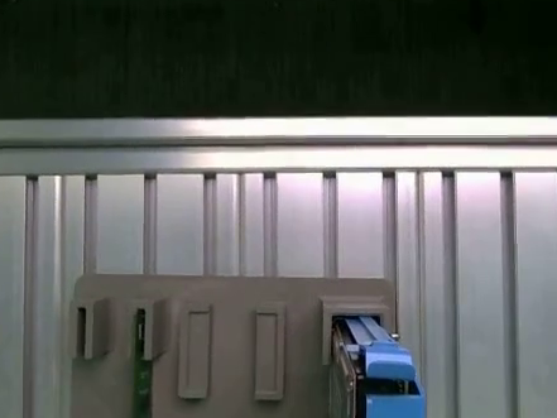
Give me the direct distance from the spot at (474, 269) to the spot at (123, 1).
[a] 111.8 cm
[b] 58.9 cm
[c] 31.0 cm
a
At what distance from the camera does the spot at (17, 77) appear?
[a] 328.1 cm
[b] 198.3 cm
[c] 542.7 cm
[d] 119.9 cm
d
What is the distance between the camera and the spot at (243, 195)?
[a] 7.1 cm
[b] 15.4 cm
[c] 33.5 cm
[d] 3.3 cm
c
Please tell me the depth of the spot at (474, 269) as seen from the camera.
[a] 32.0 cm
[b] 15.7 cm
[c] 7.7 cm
a
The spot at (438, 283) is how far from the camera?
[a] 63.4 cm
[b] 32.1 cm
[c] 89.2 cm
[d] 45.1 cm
b
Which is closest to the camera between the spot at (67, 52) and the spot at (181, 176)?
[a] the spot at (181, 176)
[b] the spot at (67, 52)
a
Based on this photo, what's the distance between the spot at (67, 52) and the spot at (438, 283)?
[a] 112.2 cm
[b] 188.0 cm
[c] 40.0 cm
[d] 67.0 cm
a
